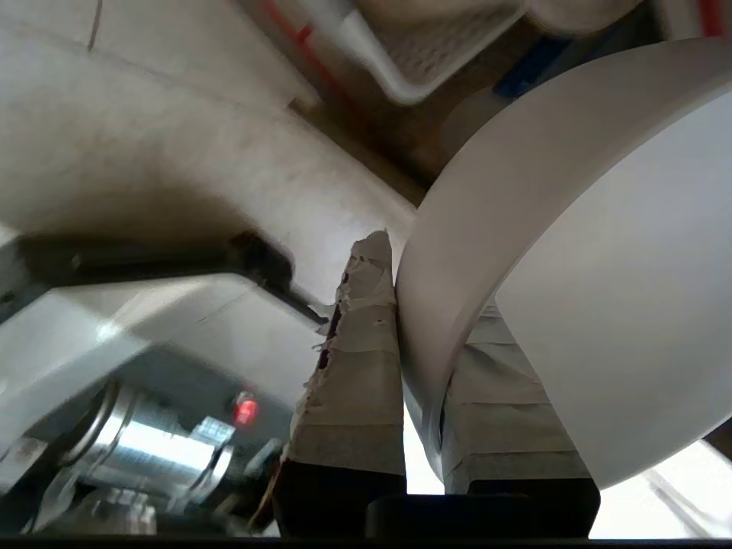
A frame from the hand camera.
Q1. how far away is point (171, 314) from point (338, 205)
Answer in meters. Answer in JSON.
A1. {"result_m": 0.360}

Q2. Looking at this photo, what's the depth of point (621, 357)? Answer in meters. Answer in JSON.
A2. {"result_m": 0.142}

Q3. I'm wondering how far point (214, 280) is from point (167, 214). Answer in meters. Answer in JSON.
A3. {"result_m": 0.251}

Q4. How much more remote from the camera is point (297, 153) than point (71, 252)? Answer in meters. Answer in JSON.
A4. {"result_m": 0.233}

